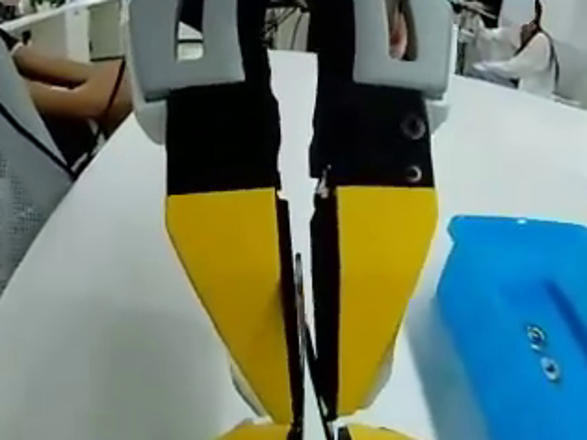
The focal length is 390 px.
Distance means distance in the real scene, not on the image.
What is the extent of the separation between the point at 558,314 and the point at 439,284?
0.308ft

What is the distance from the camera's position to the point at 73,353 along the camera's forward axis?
0.563 feet

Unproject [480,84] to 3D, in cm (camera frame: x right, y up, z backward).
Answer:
(40.7, 30.9, -76.7)

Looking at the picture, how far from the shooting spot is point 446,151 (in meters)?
0.415

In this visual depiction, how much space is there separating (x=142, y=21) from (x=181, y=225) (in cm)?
4.9

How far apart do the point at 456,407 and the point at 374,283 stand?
0.456 ft

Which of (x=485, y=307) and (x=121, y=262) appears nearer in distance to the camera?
(x=485, y=307)

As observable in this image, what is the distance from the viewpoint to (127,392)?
0.523ft

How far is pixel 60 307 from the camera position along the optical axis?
0.639 ft

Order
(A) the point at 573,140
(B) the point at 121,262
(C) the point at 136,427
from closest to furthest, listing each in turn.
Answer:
(C) the point at 136,427
(B) the point at 121,262
(A) the point at 573,140

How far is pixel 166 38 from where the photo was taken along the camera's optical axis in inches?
3.01

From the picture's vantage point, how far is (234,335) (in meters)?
0.070

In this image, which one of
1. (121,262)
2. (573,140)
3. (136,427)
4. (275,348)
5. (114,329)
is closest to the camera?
(275,348)

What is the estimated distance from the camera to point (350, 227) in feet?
0.236

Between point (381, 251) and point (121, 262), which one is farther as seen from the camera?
point (121, 262)

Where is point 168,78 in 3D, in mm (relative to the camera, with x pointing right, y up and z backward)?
(-26, 29, -75)

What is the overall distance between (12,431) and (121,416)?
0.060 m

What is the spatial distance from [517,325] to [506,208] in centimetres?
21.3

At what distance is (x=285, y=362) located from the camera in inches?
2.77

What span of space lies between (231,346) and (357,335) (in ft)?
0.079

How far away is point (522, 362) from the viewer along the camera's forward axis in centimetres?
13.4

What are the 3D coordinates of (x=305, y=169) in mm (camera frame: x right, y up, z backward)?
(10, 44, -344)
